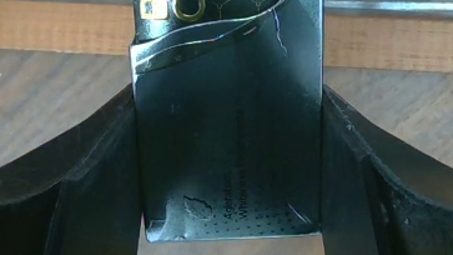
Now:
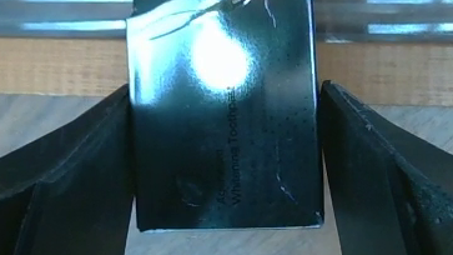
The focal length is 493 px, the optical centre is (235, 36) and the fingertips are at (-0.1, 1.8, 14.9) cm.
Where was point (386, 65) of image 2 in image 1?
[358, 34]
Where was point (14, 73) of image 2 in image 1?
[34, 31]
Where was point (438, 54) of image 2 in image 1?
[402, 26]
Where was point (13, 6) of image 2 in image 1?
out of view
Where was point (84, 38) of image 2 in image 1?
[98, 2]
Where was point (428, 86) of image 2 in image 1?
[393, 53]
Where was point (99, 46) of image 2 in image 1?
[112, 10]
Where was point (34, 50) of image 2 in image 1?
[53, 12]
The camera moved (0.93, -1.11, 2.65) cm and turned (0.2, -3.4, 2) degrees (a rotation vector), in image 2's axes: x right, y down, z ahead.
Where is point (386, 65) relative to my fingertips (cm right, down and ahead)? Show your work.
Same point in image 1: (358, 34)
Lens distortion: small
Without the rotation = (358, 34) rotated by (-0.2, 3.4, -2) degrees = (389, 31)
Disparity in y = 31 - 65 = -34 px
Pixels from centre = 31 - 36 = -5 px
Depth = (focal length × move down - pixels from centre × move ahead) / disparity = (493 × (-1.11) - (-5) × 2.65) / (-34) = (-547.23 - (-13.25)) / (-34) = -533.98 / (-34) = 15.7 cm
Right of the camera = (x - centre x) × depth / focal length = (386 - 235) × 15.7 / 493 = 4.8 cm
Down from the camera = (y - centre y) × depth / focal length = (65 - 36) × 15.7 / 493 = 0.9 cm
From the fingertips = (right, down, depth) - fingertips = (4.8, 0.9, 15.7) - (-0.1, 1.8, 14.9) = (4.9, -0.9, 0.8) cm
Between the fingers? maybe
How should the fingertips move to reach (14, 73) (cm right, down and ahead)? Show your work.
Same point in image 1: (34, 31)
Lens distortion: small
Without the rotation = (34, 31) rotated by (-0.2, 3.4, -2) degrees = (67, 39)
Disparity in x = 67 - 14 = 53 px
Pixels from centre = 67 - 235 = -168 px
Depth = (focal length × move right - pixels from centre × move ahead) / disparity = (493 × 0.93 - (-168) × 2.65) / 53 = (458.49 - (-445.2)) / 53 = 903.69 / 53 = 17.1 cm
Right of the camera = (x - centre x) × depth / focal length = (14 - 235) × 17.1 / 493 = -7.7 cm
Down from the camera = (y - centre y) × depth / focal length = (73 - 36) × 17.1 / 493 = 1.3 cm
From the fingertips = (right, down, depth) - fingertips = (-7.7, 1.3, 17.1) - (-0.1, 1.8, 14.9) = (-7.6, -0.5, 2.2) cm
Between the fingers? no
